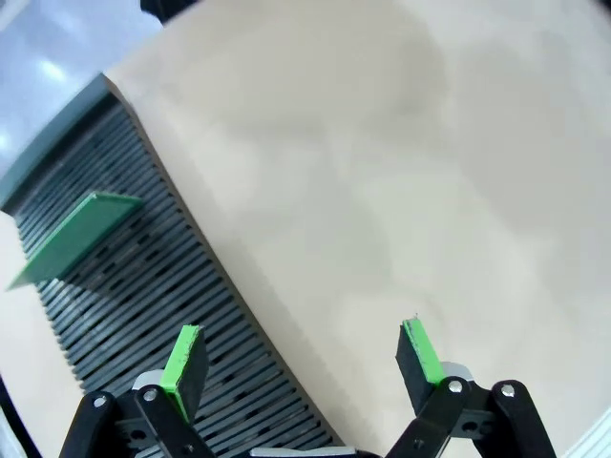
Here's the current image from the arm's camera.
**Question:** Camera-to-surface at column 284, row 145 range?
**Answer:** about 10.9in

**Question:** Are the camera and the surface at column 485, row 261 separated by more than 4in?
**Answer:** yes

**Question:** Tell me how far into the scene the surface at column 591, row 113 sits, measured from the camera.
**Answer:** about 9.9in

